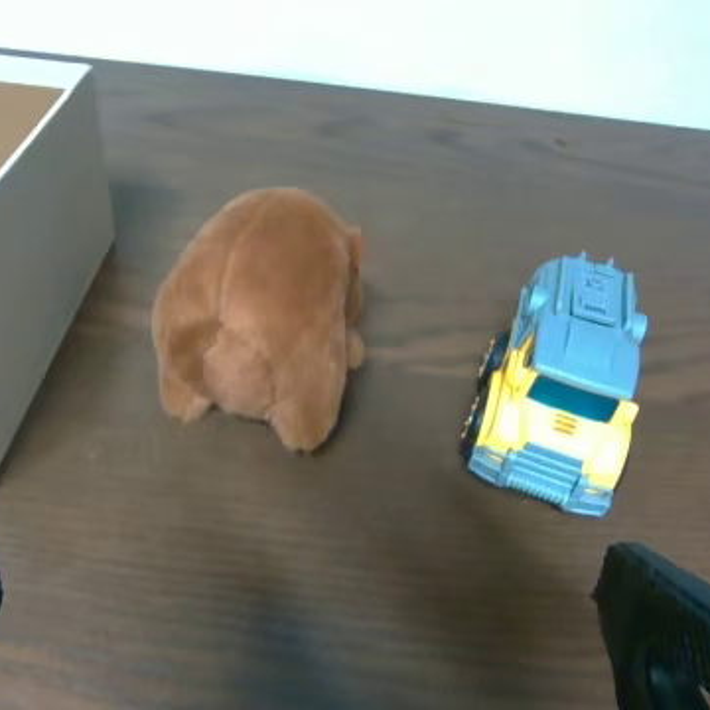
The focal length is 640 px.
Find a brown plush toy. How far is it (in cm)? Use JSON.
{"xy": [261, 294], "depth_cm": 24.3}
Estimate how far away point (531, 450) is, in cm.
25.1
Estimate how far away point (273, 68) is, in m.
0.564
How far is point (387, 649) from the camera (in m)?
0.225
